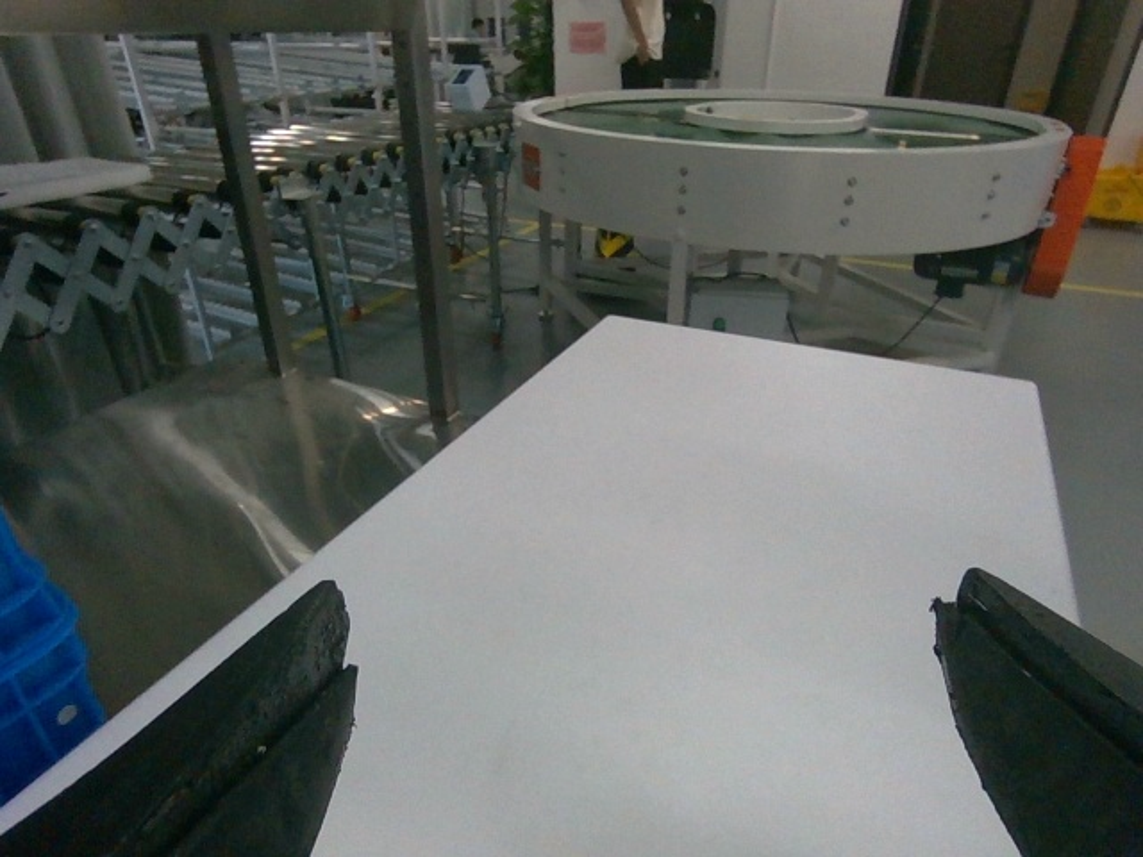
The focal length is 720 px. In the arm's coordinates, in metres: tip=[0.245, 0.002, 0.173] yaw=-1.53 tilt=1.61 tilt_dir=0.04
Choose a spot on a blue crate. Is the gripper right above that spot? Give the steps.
Blue crate: at (36, 663)
Where the gripper would land: below the image
Offset right in the image ~ -0.300 m
Offset up in the image ~ 0.200 m
Image right, in the arm's axes = (cos(yaw), sin(yaw)) = (cos(-1.53), sin(-1.53)) = (0.041, -0.999)
Image up, in the arm's axes = (-sin(yaw), cos(yaw)) = (0.999, 0.041)
Move = offset right * image right + offset up * image up = -0.300 * (0.041, -0.999) + 0.200 * (0.999, 0.041) = (0.188, 0.308) m
Target = tip + move = (0.245, 0.002) + (0.188, 0.308) = (0.433, 0.310) m
Distance to move = sqrt(0.188**2 + 0.308**2) = 0.361 m
Lined up (within 0.02 m)? 0.361 >= 0.02, so no
